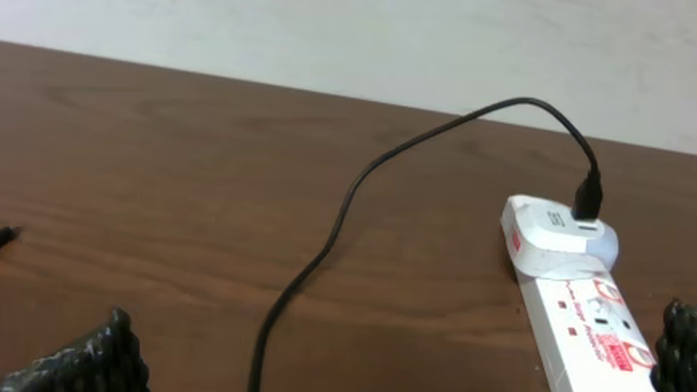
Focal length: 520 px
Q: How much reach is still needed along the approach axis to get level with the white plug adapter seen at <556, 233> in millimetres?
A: 224mm forward.
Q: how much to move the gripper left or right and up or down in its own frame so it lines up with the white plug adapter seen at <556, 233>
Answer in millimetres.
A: It's 107mm to the right and 103mm down in the gripper's frame.
